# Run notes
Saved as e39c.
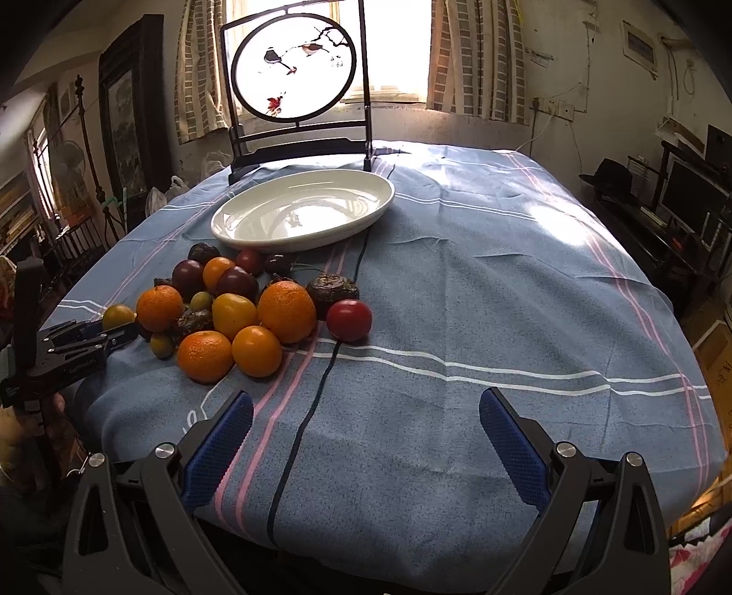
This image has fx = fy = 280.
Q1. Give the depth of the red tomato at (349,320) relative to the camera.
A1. 19.5 cm.

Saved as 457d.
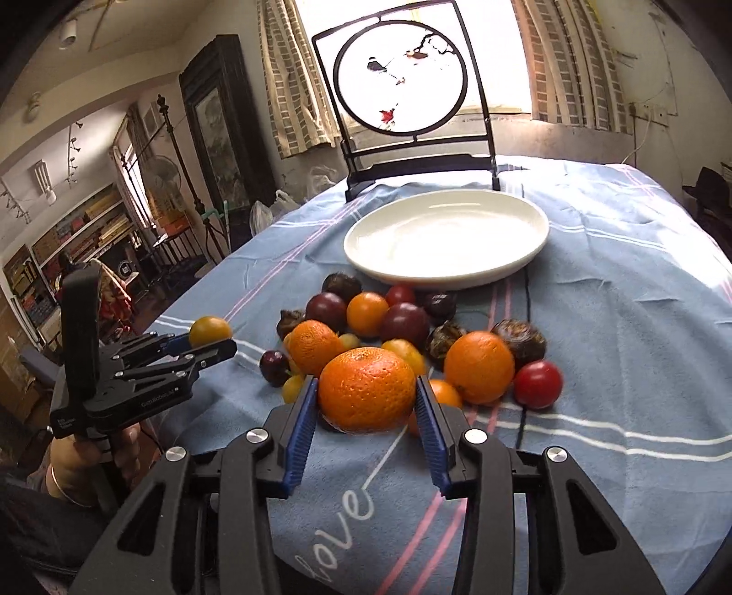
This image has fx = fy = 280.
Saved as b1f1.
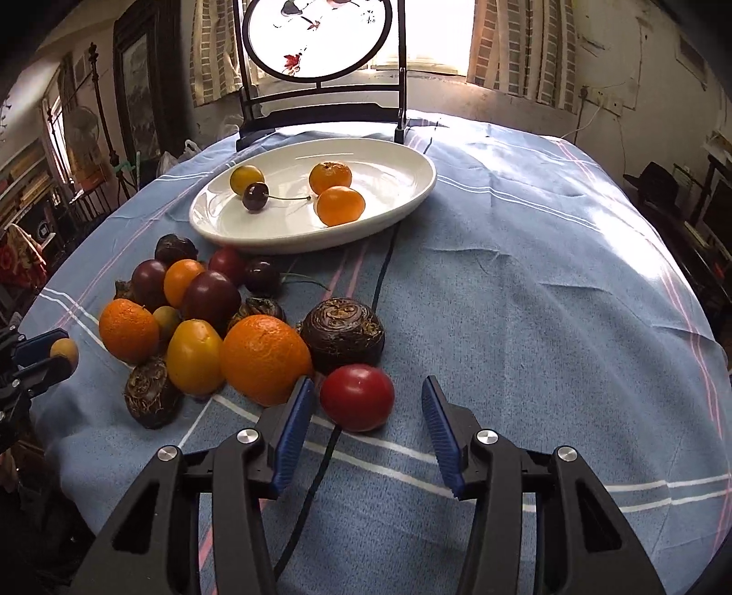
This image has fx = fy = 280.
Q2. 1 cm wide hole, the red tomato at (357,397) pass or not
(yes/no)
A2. No.

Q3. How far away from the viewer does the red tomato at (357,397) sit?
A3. 11.1 cm.

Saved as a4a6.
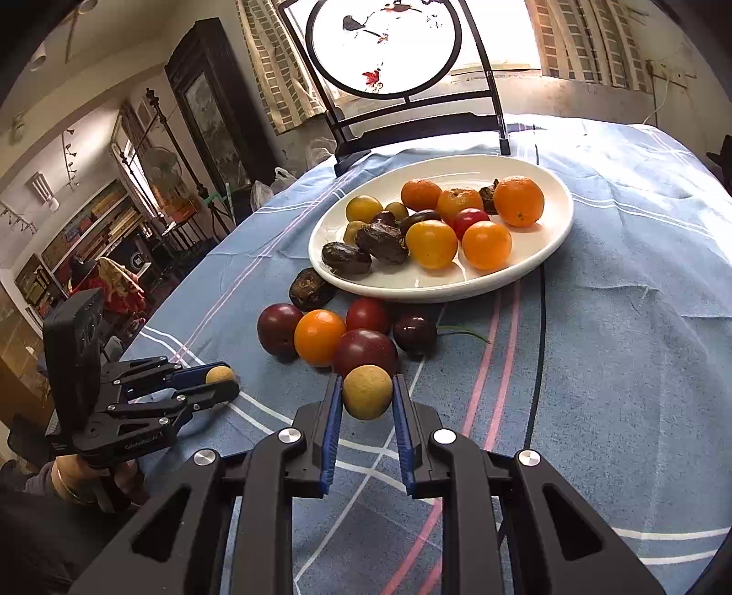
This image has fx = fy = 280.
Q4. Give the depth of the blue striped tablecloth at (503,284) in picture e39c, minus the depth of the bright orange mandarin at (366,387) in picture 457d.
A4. 13.4 cm.

